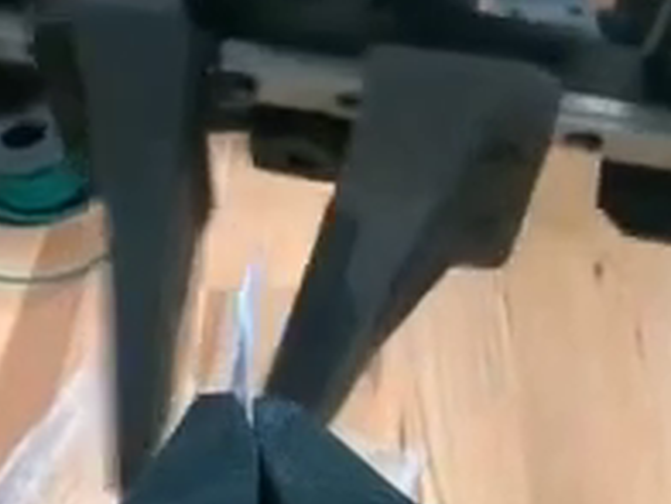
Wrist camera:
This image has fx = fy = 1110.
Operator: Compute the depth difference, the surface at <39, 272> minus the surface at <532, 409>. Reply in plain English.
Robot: Around 7.6 cm, I think.
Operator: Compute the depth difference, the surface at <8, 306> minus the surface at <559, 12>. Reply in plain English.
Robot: Around -13.0 cm, I think.
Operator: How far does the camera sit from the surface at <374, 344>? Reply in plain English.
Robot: Looks like 17.8 cm.
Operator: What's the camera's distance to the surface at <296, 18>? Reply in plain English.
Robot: Looks like 19.9 cm.
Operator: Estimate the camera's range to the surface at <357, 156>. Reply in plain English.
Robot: I'd say 17.9 cm.
